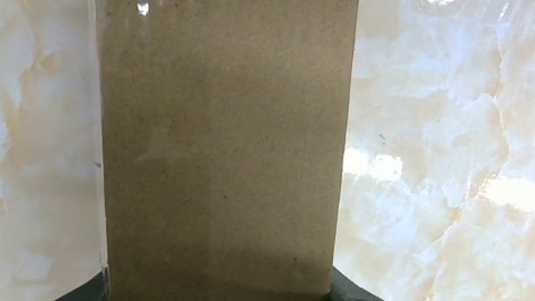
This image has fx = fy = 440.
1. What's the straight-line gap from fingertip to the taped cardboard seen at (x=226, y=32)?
About 3.3 inches
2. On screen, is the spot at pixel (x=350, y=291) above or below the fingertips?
Below
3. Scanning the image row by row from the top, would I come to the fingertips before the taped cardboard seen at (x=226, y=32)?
No
